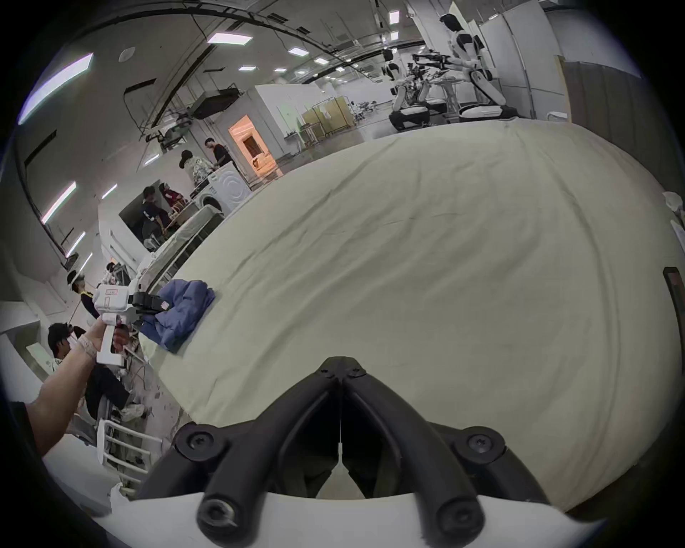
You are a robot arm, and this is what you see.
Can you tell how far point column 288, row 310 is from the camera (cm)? About 25.3 centimetres
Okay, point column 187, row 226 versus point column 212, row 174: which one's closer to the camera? Point column 187, row 226
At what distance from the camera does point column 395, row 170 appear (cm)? About 44.1 centimetres
